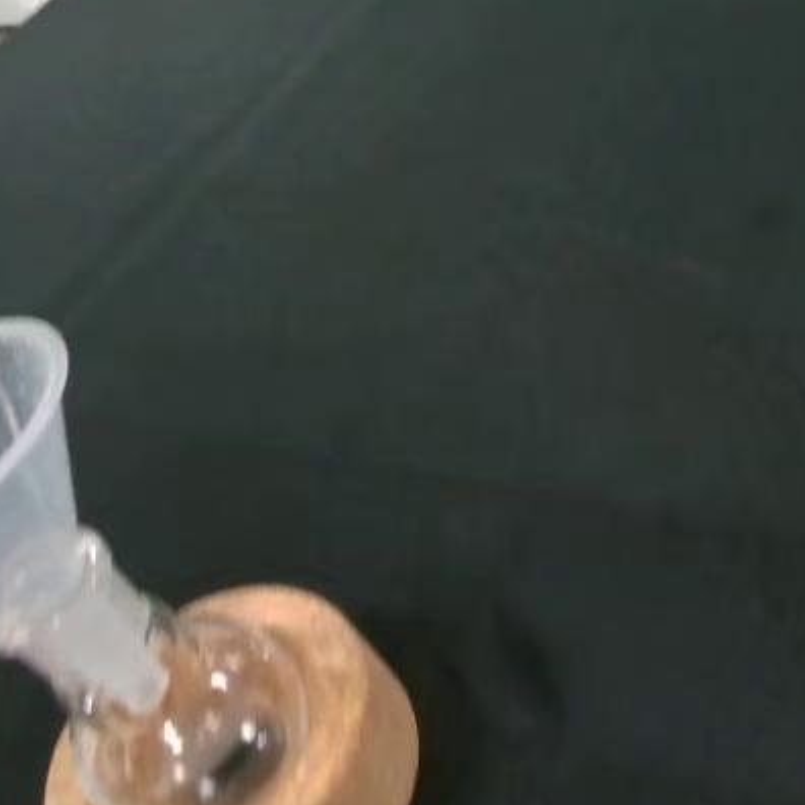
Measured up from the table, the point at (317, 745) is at 3 cm.
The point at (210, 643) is 5 cm above the table.
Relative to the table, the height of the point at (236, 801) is 3 cm.
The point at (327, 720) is 3 cm above the table.
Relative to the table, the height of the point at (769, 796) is 0 cm.
